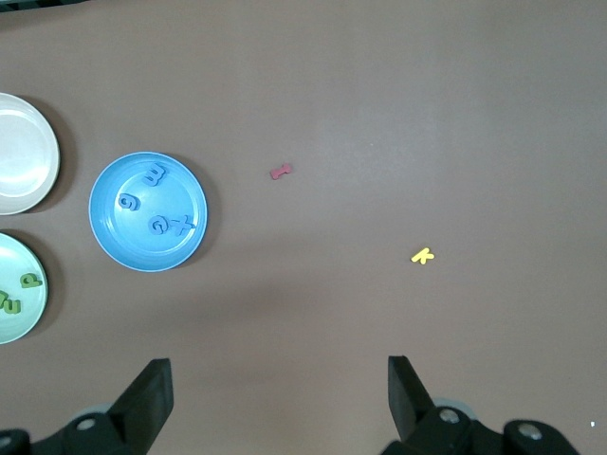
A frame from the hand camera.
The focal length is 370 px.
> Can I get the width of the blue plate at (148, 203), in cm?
19.2
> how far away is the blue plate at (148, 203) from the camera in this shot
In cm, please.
61.7
